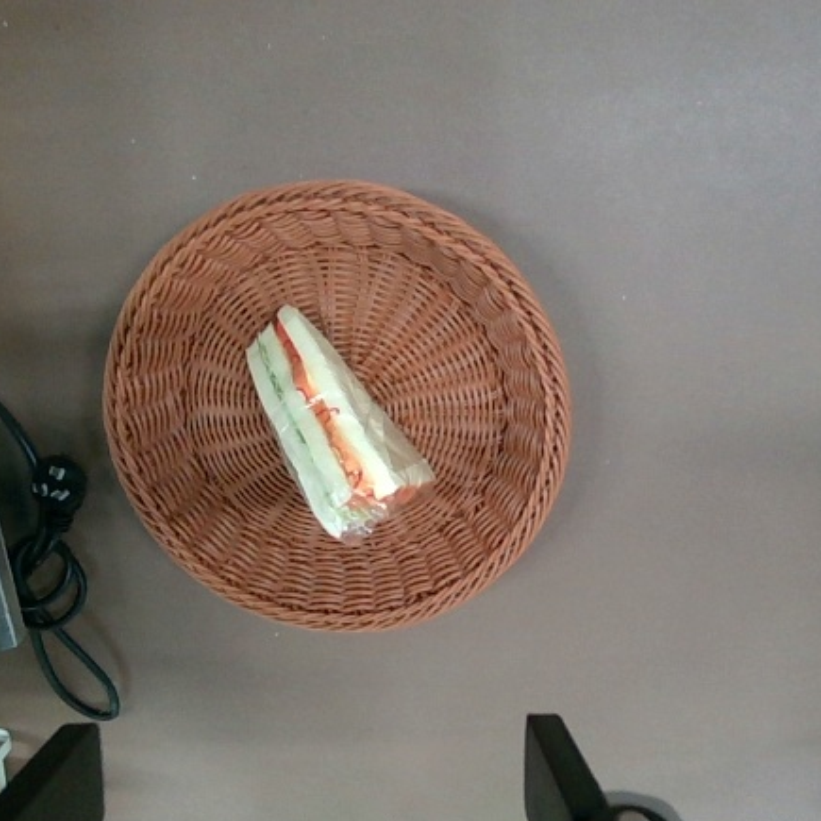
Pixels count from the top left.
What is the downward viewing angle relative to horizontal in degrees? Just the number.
74
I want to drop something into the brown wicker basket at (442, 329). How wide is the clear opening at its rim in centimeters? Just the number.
27.2
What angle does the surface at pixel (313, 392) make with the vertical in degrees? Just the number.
49
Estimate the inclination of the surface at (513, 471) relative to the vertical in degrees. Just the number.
30
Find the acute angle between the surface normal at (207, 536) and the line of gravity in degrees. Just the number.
58
